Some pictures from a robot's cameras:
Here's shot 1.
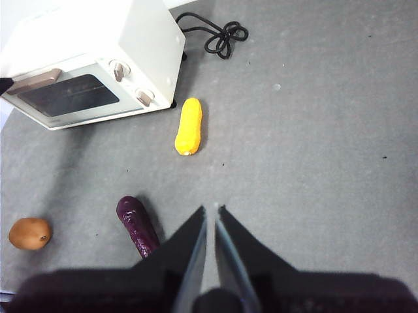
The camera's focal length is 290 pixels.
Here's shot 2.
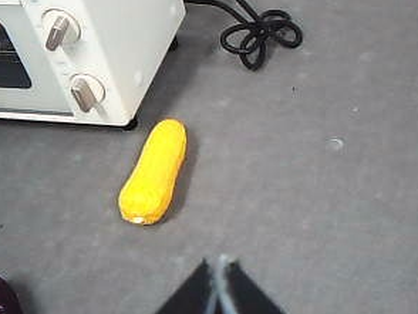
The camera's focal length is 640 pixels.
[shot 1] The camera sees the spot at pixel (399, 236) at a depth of 370 mm.
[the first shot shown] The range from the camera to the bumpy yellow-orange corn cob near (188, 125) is 551 mm.
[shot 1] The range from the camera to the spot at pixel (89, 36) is 512 mm.
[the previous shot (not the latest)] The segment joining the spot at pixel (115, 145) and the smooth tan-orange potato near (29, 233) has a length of 239 mm.
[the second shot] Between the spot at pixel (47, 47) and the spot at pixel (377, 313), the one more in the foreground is the spot at pixel (377, 313).
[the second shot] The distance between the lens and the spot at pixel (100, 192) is 653 mm.
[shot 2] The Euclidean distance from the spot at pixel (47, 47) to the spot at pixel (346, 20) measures 376 mm.
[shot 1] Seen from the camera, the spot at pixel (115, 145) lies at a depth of 666 mm.
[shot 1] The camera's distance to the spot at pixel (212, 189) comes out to 510 mm.
